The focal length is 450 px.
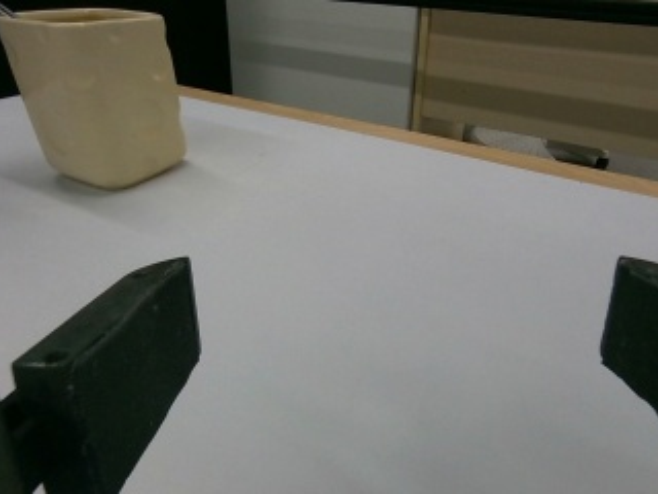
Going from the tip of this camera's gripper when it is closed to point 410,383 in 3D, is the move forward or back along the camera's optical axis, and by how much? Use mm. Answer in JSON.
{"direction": "forward", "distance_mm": 70}

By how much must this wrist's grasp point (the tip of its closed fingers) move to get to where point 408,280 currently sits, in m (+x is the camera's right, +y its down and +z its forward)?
(0.026, 0.010, 0.129)

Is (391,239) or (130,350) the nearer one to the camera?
(130,350)

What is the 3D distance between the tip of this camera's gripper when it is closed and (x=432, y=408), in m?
0.08

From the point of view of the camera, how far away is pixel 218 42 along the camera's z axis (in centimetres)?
142.5

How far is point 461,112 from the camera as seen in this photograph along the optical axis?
1.40m

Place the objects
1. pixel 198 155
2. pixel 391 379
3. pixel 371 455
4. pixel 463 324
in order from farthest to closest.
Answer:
pixel 198 155
pixel 463 324
pixel 391 379
pixel 371 455

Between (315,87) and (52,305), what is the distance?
150.8cm

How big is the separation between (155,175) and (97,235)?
8.9cm

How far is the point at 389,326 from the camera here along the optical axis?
0.21 metres

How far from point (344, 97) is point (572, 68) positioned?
0.73 metres

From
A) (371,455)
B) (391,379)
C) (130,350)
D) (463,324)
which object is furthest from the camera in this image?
(463,324)

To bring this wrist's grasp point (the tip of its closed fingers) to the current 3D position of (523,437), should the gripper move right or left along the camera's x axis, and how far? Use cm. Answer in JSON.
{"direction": "right", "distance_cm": 5.5}

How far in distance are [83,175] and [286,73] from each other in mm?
1442

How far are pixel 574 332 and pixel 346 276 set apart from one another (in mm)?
117

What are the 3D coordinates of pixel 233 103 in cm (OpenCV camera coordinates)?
(-12.5, -18.8, 59.7)

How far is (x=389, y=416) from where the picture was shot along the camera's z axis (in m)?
0.17

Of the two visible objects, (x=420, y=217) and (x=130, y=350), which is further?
(x=420, y=217)

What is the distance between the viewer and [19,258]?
0.26 metres

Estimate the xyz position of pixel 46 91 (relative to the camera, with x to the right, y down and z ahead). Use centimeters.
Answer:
(-18.1, -10.0, 29.8)

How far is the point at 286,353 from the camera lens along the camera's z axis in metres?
0.20

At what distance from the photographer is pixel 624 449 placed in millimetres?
153

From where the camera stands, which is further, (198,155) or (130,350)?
(198,155)

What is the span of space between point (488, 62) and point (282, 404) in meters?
1.35

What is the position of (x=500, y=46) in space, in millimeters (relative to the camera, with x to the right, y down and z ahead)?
(490, -572, 1236)

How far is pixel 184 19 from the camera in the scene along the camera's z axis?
1303mm

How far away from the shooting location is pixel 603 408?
16.8 centimetres
